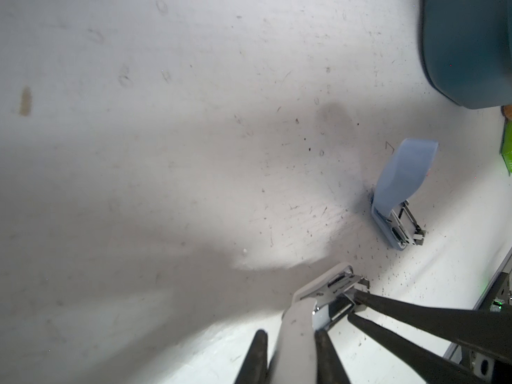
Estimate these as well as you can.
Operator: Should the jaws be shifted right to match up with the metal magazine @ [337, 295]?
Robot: Yes
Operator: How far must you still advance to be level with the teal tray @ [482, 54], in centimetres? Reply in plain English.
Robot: Along where the gripper points, the separation between its tips and the teal tray @ [482, 54] is 14.3 cm.
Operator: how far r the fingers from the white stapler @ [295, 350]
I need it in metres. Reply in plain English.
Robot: Right now, the white stapler @ [295, 350] is 0.019 m from the gripper tips.
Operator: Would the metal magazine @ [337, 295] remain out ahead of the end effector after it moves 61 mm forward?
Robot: No
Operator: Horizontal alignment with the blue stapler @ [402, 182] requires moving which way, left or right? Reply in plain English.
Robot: With respect to the fingers, the blue stapler @ [402, 182] is located on the right.
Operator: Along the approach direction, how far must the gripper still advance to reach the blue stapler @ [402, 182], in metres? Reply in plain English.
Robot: The approach depth from the fingertips to the blue stapler @ [402, 182] is about 0.055 m.
